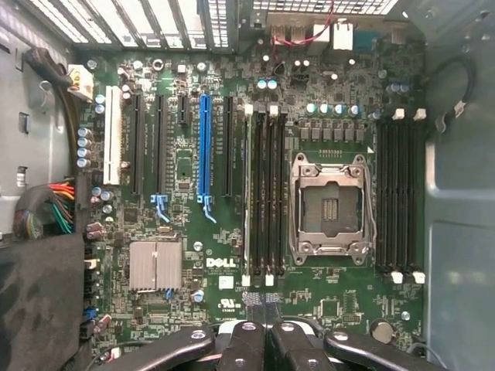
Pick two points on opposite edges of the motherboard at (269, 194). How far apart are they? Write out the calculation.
Physical span: about 30.3 cm
Edge pixels: (91, 194), (421, 194)
Span in pixels = 421 - 91 = 330 px
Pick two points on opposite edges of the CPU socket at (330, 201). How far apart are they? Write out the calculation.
Physical span: about 8.4 cm
Edge pixels: (330, 164), (330, 255)
Span in pixels = 255 - 164 = 91 px
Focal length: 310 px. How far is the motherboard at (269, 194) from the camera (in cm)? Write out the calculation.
Distance from the camera = focal length * physical span / span in pixels = 310 * 30.3 / 330 = 28.5 cm
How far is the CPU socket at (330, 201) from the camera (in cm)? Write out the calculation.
Distance from the camera = focal length * physical span / span in pixels = 310 * 8.4 / 91 = 28.6 cm
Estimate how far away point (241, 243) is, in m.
0.280
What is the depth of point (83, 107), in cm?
27.6
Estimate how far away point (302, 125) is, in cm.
28.3
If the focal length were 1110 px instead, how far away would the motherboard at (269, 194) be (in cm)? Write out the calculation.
Distance from the camera = focal length * physical span / span in pixels = 1110 * 30.3 / 330 = 101.9 cm
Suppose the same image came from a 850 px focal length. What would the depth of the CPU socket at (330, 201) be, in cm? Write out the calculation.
Distance from the camera = focal length * physical span / span in pixels = 850 * 8.4 / 91 = 78.5 cm
